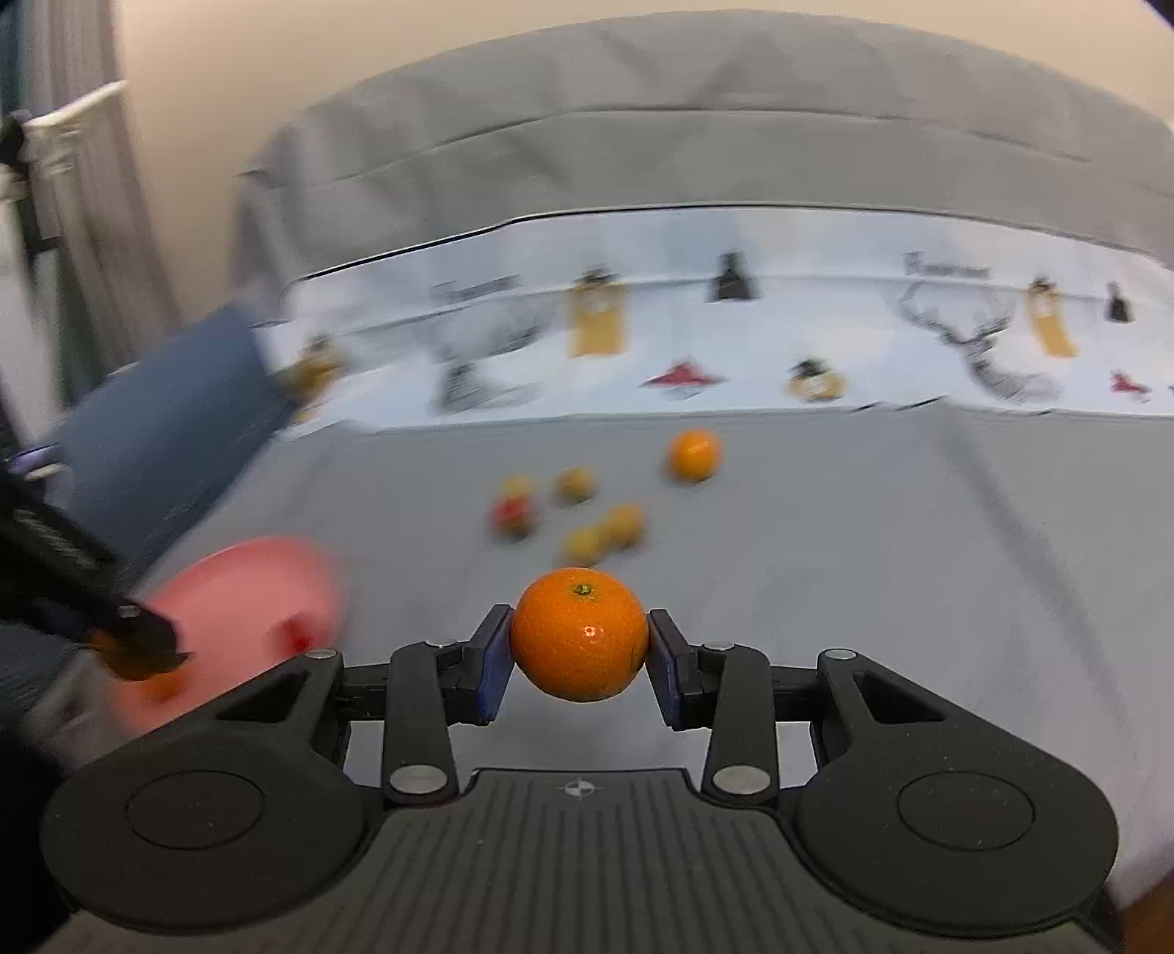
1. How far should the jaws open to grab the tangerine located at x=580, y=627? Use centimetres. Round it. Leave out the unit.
3
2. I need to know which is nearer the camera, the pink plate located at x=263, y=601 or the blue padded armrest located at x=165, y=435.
pink plate
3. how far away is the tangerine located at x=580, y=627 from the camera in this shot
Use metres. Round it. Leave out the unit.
0.12
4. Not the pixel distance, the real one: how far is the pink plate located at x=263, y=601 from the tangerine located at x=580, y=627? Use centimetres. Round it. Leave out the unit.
34
